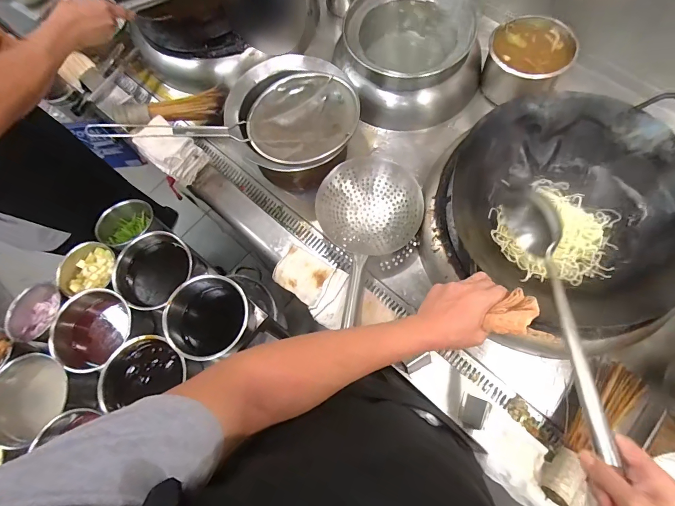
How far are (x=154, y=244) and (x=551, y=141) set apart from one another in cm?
84.0

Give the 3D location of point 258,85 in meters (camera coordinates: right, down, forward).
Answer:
(-0.175, -0.369, 0.807)

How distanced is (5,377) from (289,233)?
0.603 metres

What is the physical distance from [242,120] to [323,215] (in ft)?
0.886

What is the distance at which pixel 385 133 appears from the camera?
3.149 ft

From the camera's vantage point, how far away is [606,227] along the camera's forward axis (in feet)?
2.333

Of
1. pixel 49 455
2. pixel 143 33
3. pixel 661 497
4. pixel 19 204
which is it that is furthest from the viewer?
pixel 143 33

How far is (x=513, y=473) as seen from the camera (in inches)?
25.97

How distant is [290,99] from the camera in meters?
0.805

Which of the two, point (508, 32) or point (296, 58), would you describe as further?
point (508, 32)

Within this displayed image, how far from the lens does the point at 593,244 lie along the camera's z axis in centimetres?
68.8

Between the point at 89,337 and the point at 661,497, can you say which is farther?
the point at 89,337

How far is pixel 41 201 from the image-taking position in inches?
36.58

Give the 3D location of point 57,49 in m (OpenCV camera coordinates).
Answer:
(-0.445, -0.324, 0.584)

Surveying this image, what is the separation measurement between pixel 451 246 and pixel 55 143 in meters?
0.956

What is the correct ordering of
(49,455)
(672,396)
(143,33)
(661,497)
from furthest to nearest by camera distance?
(143,33)
(672,396)
(661,497)
(49,455)

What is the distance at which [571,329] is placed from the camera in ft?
1.667

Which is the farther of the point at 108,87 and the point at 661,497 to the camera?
the point at 108,87

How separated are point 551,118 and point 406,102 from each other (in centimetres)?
39.9

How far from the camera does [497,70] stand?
87.6 cm

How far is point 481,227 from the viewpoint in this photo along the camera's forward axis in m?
0.699

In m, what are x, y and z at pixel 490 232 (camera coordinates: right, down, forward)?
(0.298, -0.040, 0.712)

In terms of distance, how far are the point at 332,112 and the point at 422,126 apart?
321 mm
